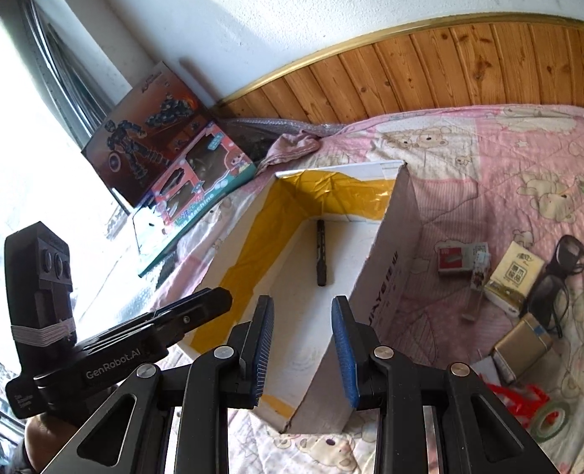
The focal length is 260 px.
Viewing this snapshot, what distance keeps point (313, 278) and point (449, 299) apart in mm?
208

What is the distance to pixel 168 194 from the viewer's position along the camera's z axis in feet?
2.541

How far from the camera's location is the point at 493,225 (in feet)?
0.911

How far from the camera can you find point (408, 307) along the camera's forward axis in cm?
28.8

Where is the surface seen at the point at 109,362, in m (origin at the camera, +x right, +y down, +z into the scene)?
(-0.089, 0.061, 0.092)

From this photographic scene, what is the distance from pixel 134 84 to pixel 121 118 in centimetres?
15.4

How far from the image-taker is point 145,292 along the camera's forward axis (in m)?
0.649

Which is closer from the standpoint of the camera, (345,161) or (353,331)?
(353,331)

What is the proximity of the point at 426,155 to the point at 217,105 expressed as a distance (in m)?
0.731

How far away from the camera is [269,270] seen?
43.5 cm

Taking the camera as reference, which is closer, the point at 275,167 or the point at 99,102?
the point at 275,167

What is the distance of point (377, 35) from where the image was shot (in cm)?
41.5

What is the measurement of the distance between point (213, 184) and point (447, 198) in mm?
585

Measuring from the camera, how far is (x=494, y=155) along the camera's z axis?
0.341 meters

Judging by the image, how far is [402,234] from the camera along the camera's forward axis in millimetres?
273

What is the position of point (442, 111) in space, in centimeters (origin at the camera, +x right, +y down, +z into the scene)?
(34.3, -28.8, 47.0)

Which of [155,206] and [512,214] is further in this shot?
[155,206]
